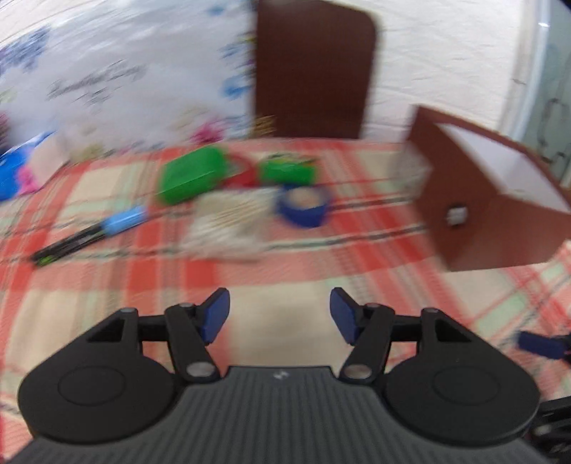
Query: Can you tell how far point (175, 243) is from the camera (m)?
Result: Roughly 0.221 meters
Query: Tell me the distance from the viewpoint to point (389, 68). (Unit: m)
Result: Roughly 0.379 meters
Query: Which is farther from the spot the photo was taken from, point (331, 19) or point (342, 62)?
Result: Point (342, 62)
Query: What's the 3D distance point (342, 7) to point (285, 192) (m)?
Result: Roughly 0.305 meters
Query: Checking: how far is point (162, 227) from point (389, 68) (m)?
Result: Roughly 0.443 meters
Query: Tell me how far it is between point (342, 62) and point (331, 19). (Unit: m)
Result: Roughly 0.074 meters
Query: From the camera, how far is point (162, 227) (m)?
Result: Roughly 0.234 meters
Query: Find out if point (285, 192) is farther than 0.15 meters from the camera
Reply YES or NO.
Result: YES
